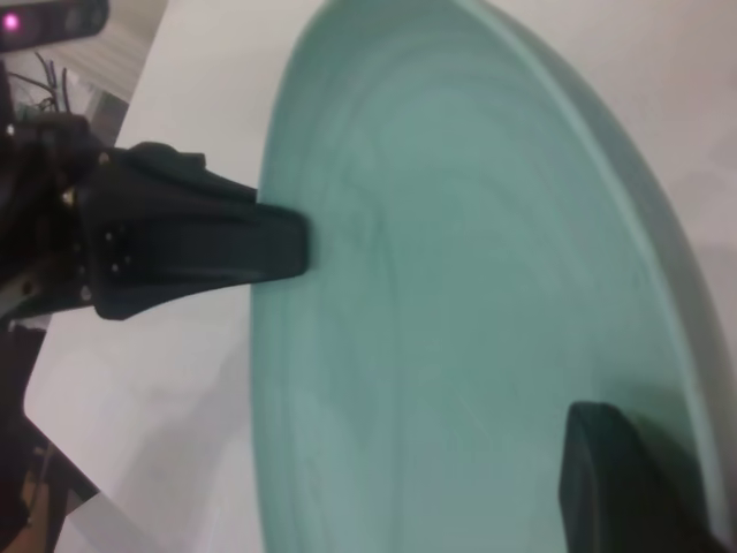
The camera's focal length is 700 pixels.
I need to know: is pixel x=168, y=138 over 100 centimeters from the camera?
No
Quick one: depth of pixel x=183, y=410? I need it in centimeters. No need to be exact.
Close to 58 centimeters.
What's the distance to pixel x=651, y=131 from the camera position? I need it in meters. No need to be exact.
Around 0.36 meters.
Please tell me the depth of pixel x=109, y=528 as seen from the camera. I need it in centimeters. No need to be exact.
Around 60 centimeters.
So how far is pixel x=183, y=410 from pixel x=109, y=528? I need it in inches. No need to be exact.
Best guess: 5 inches.
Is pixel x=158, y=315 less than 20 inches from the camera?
No
